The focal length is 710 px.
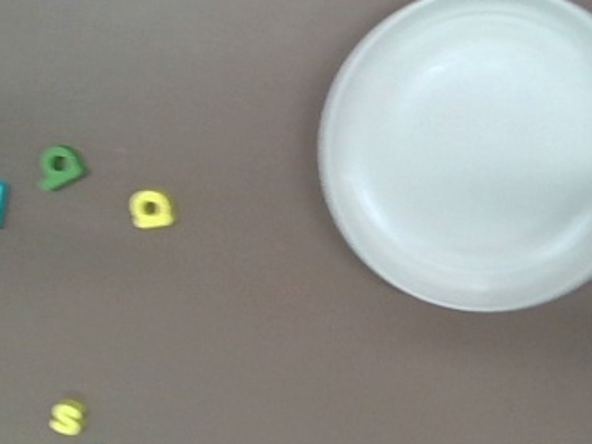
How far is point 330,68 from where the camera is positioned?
444 millimetres

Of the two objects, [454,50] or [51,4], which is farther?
[51,4]

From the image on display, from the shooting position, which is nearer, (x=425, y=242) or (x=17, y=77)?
(x=425, y=242)

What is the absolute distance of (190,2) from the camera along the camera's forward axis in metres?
0.451

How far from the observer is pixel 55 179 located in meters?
0.493

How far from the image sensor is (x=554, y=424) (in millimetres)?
477

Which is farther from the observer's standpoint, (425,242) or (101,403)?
(101,403)

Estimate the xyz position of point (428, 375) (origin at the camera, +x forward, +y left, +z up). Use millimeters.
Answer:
(485, -93, -107)

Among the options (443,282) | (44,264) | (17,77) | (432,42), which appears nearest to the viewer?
(432,42)

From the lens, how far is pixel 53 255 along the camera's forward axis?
0.516 meters

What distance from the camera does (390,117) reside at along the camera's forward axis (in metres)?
0.436

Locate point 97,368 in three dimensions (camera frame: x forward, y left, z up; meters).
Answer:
(0.534, 0.144, -0.108)

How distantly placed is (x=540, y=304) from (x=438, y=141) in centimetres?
13.1

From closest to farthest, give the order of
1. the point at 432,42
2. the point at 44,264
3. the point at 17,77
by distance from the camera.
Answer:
1. the point at 432,42
2. the point at 17,77
3. the point at 44,264

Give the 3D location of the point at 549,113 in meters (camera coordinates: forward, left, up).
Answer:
(0.420, -0.156, 0.067)

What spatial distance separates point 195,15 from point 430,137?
0.168m

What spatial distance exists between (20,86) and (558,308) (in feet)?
1.272

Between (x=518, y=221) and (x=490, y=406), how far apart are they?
136 mm

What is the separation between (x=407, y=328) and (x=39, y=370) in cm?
27.6

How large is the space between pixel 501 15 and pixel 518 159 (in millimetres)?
89

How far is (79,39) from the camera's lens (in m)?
0.471

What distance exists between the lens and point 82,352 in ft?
1.748

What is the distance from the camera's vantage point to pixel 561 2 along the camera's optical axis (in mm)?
386
